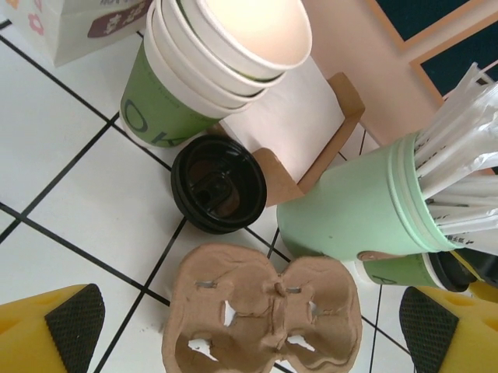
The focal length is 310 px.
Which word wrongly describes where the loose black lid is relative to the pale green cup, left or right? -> right
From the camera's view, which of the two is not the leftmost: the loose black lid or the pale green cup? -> the pale green cup
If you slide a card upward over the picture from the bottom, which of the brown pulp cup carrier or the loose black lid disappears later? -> the loose black lid
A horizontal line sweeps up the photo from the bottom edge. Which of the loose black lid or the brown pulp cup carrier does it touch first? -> the brown pulp cup carrier
